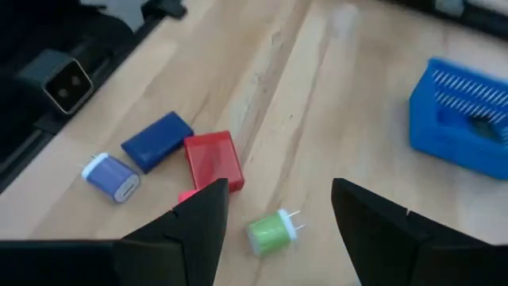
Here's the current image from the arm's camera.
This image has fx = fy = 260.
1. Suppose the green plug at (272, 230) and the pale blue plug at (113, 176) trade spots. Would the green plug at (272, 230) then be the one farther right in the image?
No
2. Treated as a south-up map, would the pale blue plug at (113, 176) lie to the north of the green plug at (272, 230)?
No
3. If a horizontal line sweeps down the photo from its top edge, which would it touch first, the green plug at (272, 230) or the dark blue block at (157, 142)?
The dark blue block
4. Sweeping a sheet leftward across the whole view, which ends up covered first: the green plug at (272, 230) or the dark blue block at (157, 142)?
The green plug
